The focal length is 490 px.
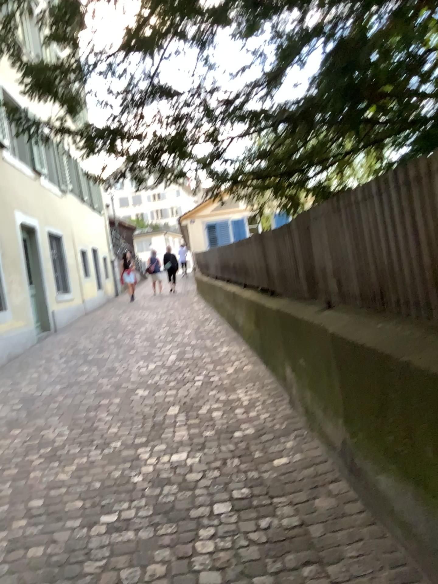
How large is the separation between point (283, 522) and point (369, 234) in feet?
4.74

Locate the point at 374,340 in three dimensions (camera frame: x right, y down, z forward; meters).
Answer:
(0.66, 0.23, 2.05)

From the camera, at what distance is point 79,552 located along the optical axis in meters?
2.20

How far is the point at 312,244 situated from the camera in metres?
3.08

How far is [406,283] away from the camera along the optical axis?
195 cm

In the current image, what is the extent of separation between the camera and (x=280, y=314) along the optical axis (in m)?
3.74

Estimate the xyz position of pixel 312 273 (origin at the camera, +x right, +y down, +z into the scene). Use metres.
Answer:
(0.61, -0.08, 3.14)

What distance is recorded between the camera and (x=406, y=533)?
1.88 m

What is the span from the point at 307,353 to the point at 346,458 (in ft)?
2.36

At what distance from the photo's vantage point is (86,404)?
4.23 meters

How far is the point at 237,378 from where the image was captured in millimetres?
4500

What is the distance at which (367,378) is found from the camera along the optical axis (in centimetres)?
212

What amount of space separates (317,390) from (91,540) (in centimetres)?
148

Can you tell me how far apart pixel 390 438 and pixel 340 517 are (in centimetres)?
67

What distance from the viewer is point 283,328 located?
3707 mm

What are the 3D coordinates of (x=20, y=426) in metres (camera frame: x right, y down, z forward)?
(-1.60, 1.14, 3.93)
